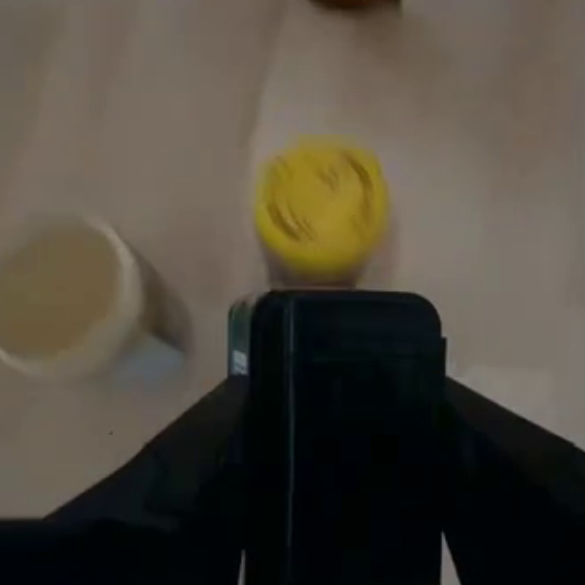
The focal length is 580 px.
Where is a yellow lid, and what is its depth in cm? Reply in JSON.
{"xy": [322, 188], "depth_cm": 20.1}
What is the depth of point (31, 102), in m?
0.330
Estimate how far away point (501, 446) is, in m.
0.076
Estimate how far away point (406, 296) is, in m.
0.094
